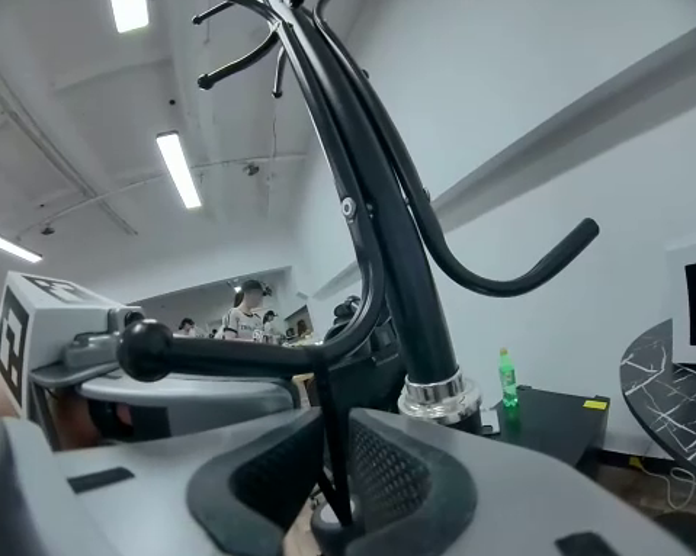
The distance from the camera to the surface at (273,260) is 152.2 inches.
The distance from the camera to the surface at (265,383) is 3.4 inches.
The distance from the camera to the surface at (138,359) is 2.4 inches.
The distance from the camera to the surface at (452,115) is 35.0 inches.
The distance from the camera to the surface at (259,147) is 92.3 inches.
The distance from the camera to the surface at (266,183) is 120.6 inches.
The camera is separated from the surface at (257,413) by 3.0 inches.
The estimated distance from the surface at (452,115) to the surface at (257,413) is 50.7 inches.
